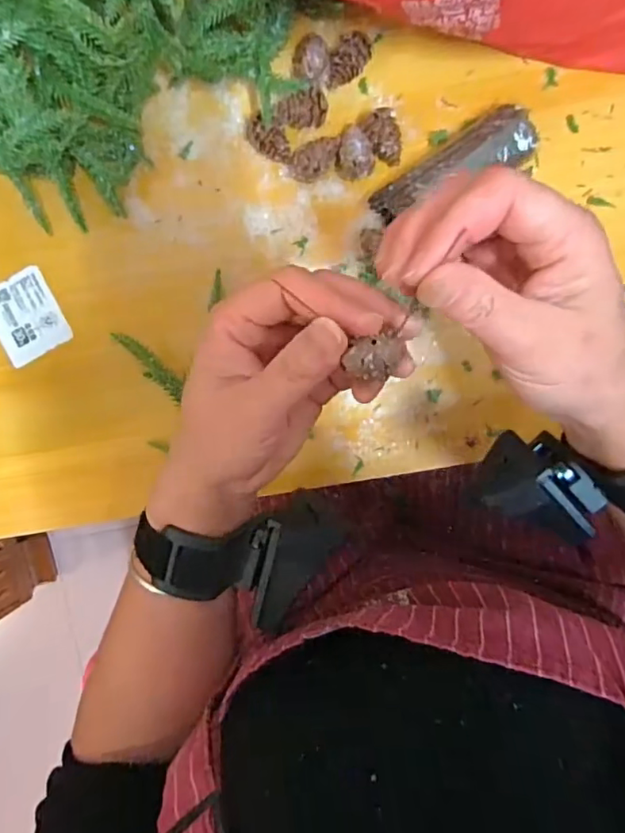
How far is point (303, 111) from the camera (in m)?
0.352
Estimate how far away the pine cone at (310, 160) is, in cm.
36.5
